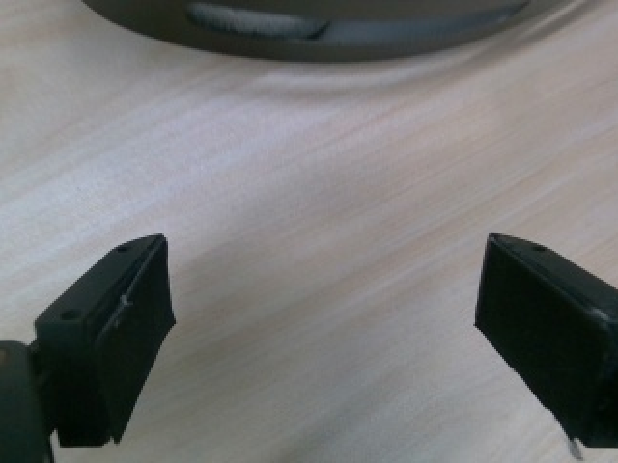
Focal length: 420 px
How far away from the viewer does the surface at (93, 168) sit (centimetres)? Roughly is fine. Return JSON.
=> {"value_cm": 13}
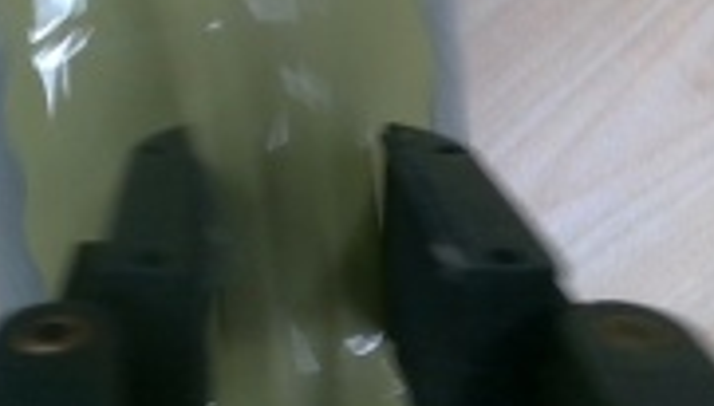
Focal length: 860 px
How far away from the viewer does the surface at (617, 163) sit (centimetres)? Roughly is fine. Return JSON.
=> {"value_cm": 18}
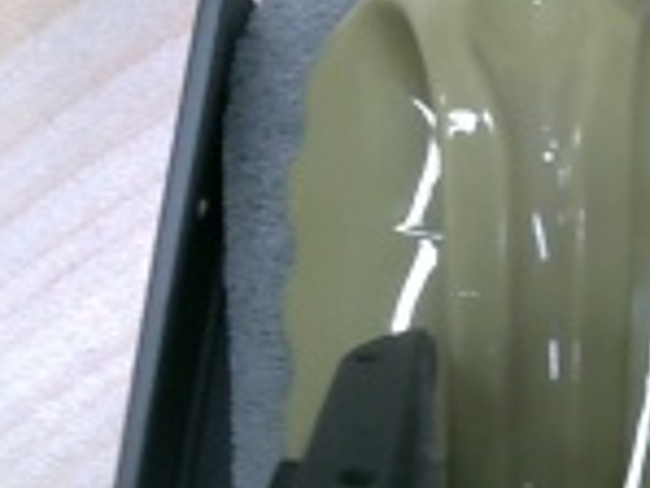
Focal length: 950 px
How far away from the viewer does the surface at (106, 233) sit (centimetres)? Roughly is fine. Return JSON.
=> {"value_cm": 17}
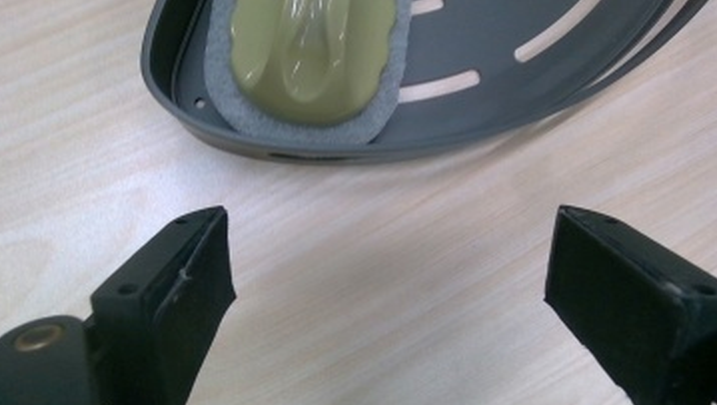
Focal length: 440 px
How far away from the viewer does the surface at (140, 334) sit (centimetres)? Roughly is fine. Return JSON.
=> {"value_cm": 6}
